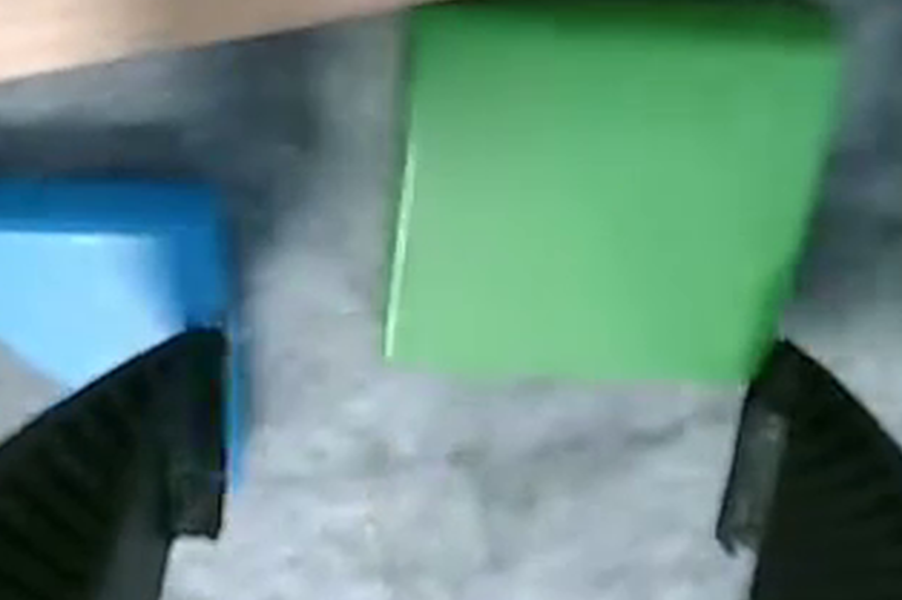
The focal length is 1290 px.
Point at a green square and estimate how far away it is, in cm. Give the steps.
Pixel: (613, 156)
Edges: (402, 181), (813, 197)
Apparent span = √((813 - 402)² + (197 - 181)²) = 411 px
True span ≈ 3.5 cm
Depth = focal length · true span / apparent span = 1290 · 3.5 / 411 = 11.0 cm
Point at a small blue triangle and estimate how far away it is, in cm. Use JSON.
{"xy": [84, 271], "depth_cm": 12.1}
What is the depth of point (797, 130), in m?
0.107
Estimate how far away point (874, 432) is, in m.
0.105
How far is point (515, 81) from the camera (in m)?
0.108
